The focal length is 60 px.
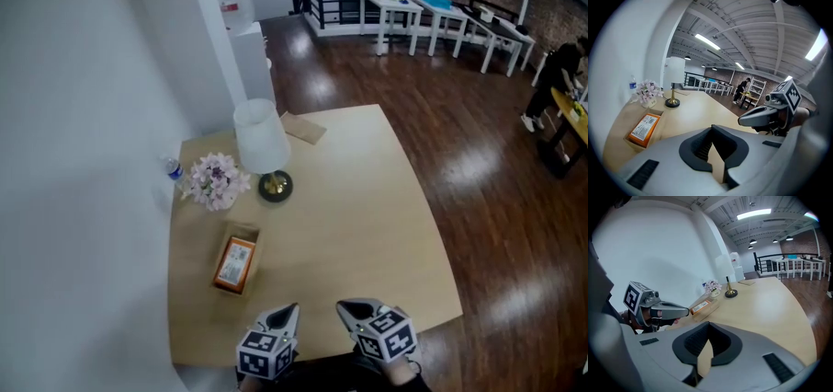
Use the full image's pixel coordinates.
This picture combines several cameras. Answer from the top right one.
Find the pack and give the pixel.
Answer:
(644, 127)

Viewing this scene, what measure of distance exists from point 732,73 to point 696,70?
402.6 centimetres

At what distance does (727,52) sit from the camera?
3.573m

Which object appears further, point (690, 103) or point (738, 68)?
point (738, 68)

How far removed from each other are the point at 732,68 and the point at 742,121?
714.4 centimetres

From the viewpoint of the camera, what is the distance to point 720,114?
534mm

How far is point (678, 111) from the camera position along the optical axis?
1.328 feet

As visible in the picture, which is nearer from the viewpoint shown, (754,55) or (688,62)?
(754,55)

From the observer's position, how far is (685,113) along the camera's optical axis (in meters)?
0.414

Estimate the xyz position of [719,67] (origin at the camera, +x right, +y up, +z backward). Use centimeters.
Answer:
(99.0, 359.4, -613.2)

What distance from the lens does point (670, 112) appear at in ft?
1.197

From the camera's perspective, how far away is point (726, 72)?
628.6 centimetres

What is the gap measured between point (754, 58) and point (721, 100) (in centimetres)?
374.6

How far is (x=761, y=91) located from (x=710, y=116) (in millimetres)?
6542

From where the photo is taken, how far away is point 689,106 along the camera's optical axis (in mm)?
516

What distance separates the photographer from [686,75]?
11.215 feet

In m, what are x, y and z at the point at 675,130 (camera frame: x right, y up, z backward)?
(-0.192, -0.176, -0.256)

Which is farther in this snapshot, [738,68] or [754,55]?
[738,68]
